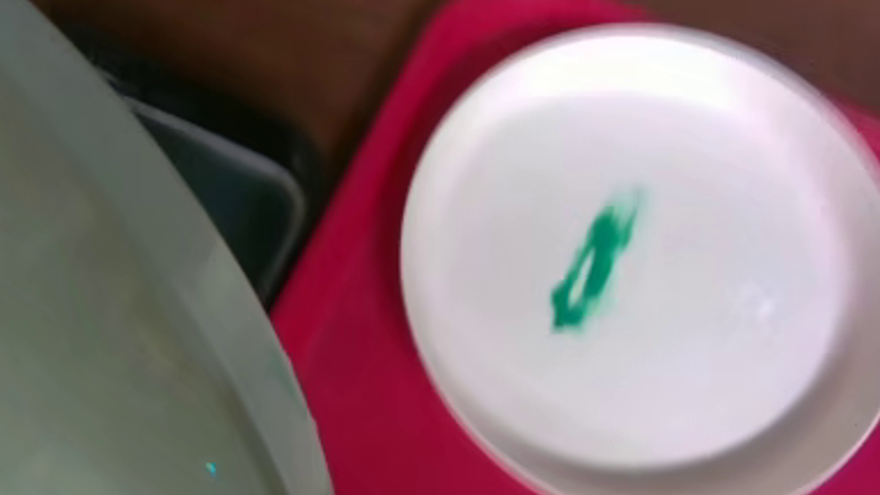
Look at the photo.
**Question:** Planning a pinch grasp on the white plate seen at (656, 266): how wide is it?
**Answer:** Roughly 0.191 meters.

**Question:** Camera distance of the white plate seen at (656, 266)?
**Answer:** The white plate seen at (656, 266) sits about 0.291 meters away.

